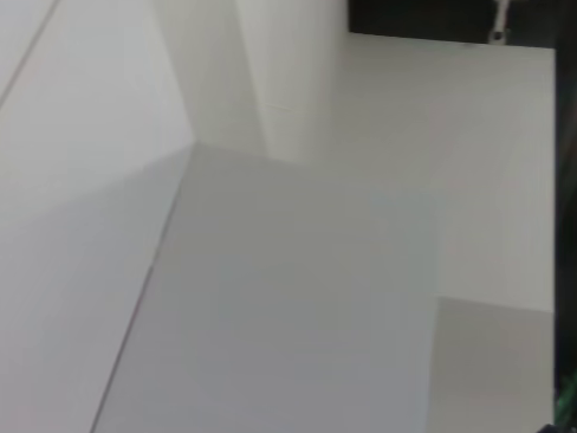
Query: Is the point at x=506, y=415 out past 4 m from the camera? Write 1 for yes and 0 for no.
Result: 0
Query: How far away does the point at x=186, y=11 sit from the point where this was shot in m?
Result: Somewhere near 1.03 m.
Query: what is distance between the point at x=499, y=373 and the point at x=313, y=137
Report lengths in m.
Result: Roughly 0.84 m.
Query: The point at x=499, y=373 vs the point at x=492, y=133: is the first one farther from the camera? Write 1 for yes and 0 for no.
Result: 0
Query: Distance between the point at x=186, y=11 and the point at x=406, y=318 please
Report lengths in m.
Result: 0.53 m
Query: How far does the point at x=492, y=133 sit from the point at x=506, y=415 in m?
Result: About 0.97 m.
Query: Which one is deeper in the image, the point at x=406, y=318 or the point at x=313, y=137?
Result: I think the point at x=313, y=137.
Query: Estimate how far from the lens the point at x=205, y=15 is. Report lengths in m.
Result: Looks like 1.11 m.
